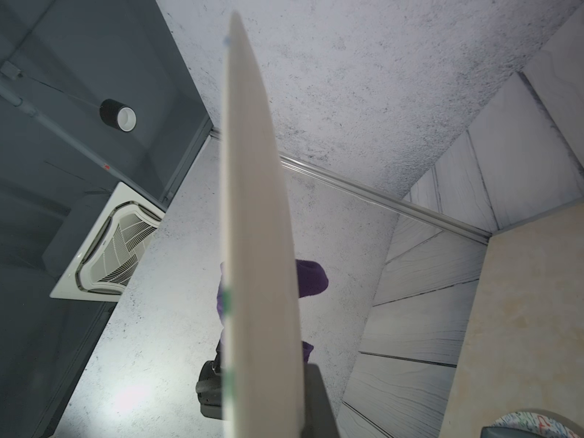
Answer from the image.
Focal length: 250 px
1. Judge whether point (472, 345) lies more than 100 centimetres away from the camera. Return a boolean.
false
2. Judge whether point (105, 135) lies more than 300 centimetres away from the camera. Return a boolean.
false
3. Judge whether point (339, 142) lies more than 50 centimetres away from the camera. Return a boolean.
true
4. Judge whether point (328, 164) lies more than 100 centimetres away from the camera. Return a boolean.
false
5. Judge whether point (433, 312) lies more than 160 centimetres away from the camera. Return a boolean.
false
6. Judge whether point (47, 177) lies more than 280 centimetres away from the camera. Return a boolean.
false
